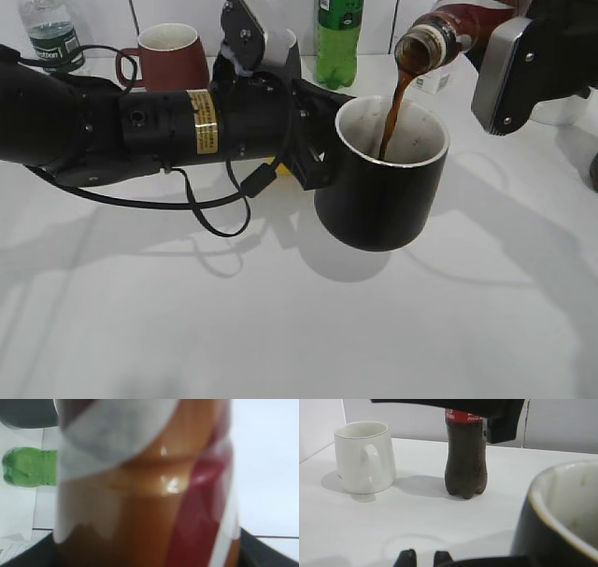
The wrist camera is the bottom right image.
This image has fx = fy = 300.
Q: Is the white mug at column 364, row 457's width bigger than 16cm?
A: No
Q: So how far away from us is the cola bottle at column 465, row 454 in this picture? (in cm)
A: 39.4cm
